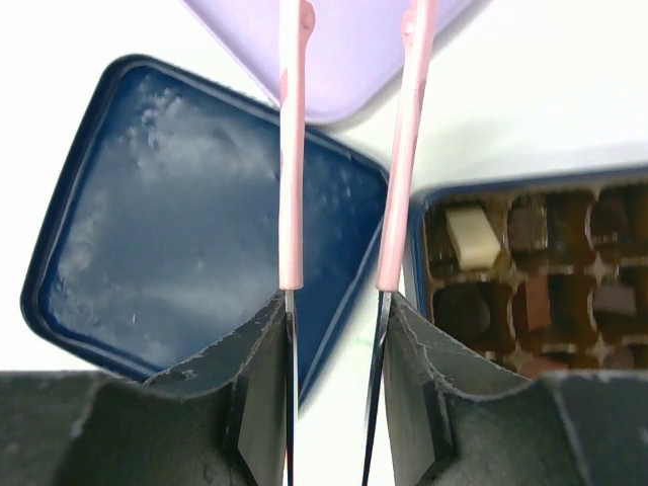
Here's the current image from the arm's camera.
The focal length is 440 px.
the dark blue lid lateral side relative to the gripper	Left.
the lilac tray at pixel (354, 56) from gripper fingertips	16.5 centimetres.
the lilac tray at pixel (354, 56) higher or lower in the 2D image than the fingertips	Higher.
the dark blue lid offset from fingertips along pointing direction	7.5 centimetres.
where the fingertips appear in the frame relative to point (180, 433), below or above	Above.
